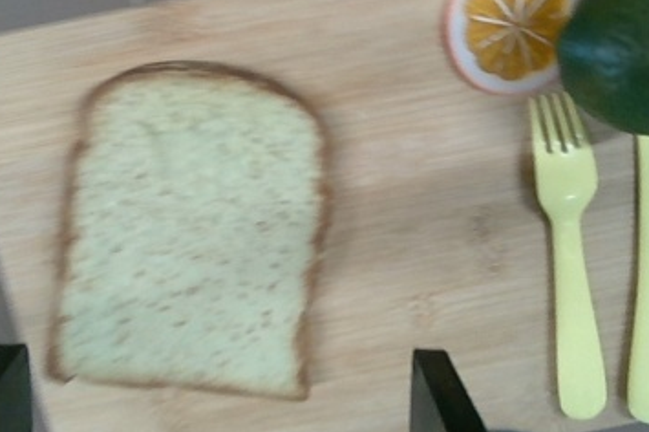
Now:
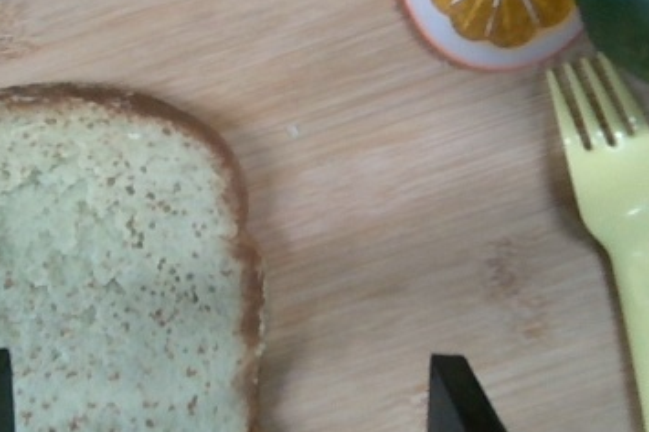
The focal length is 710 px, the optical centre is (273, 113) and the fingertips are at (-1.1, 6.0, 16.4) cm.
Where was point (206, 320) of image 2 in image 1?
[291, 232]
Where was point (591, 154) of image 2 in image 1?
[550, 156]
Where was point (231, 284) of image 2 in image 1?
[311, 210]
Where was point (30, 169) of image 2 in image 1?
[194, 118]
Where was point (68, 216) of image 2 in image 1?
[212, 152]
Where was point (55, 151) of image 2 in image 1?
[213, 109]
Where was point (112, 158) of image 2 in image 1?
[249, 118]
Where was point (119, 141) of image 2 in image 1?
[256, 108]
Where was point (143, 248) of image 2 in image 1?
[259, 179]
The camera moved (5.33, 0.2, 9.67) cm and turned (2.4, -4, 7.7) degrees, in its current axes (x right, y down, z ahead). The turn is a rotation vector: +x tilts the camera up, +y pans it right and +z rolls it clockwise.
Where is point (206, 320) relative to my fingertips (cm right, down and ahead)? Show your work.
In image 1: (291, 232)
Lens distortion: small
Corrected for the turn = (291, 232) rotated by (-2.4, 4, -7.7) degrees = (359, 257)
Shift in x = 359 - 206 = 153 px
Pixels from centre = 359 - 273 = 86 px
Depth = (focal length * move right - pixels from centre * move ahead) / shift = (710 * 5.33 - 86 * 9.67) / 153 = (3784.3 - 831.62) / 153 = 2952.68 / 153 = 19.3 cm
Right of the camera = (x - centre x) * depth / focal length = (206 - 273) * 19.3 / 710 = -1.8 cm
Down from the camera = (y - centre y) * depth / focal length = (320 - 113) * 19.3 / 710 = 5.6 cm
Offset = (right, down, depth) - fingertips = (-1.8, 5.6, 19.3) - (-1.1, 6.0, 16.4) = (-0.7, -0.4, 2.9) cm
Between the fingers? no
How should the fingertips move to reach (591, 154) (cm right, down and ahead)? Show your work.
In image 1: (550, 156)
Lens distortion: small
Corrected for the turn = (550, 156) rotated by (-2.4, 4, -7.7) degrees = (615, 145)
Shift in x = 615 - 591 = 24 px
Pixels from centre = 615 - 273 = 342 px
Depth = (focal length * move right - pixels from centre * move ahead) / shift = (710 * 5.33 - 342 * 9.67) / 24 = (3784.3 - 3307.14) / 24 = 477.16 / 24 = 19.9 cm
Right of the camera = (x - centre x) * depth / focal length = (591 - 273) * 19.9 / 710 = 8.9 cm
Down from the camera = (y - centre y) * depth / focal length = (154 - 113) * 19.9 / 710 = 1.1 cm
Offset = (right, down, depth) - fingertips = (8.9, 1.1, 19.9) - (-1.1, 6.0, 16.4) = (10.0, -4.9, 3.5) cm
Between the fingers? no
